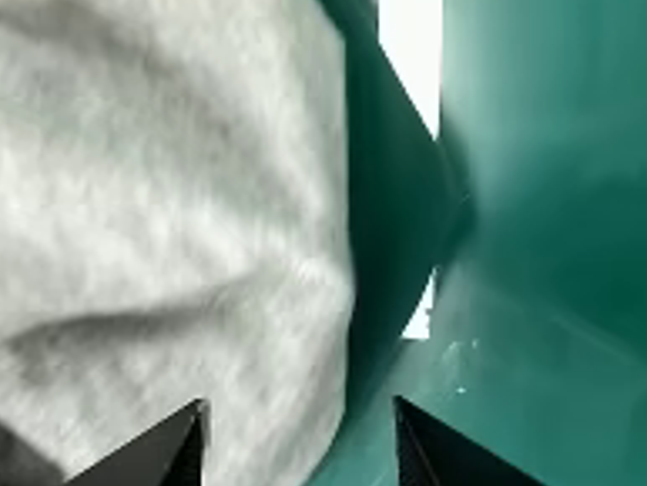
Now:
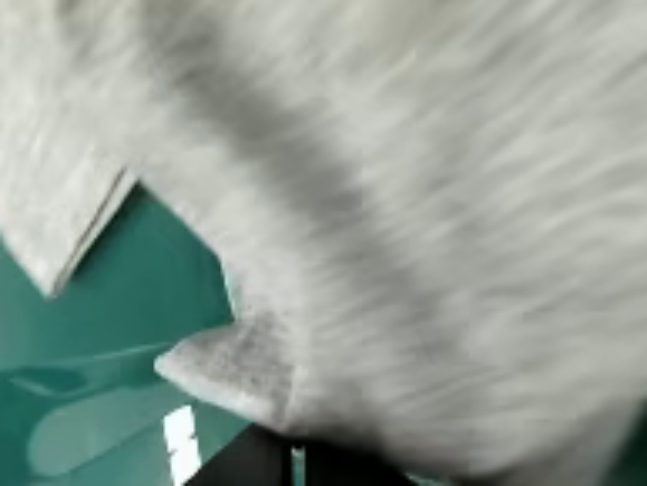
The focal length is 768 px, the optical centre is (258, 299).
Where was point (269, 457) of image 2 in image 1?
on the gripper
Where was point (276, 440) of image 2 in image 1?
on the gripper
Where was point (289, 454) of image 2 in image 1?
on the gripper
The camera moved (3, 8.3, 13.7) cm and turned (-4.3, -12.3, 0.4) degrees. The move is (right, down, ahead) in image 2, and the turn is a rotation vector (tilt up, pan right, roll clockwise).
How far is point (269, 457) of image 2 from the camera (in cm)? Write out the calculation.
Match in image 1: it moves with the camera, so can't triangulate
Depth by eye: about 13.3 cm
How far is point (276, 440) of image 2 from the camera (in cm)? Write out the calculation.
Match in image 1: it moves with the camera, so can't triangulate
Depth by eye: about 14.1 cm
